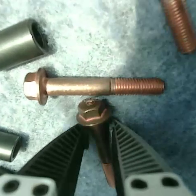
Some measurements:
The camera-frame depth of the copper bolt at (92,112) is 4 inches.
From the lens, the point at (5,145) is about 5 inches away.
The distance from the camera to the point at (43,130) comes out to 5 inches.
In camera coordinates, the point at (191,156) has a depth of 5 inches.
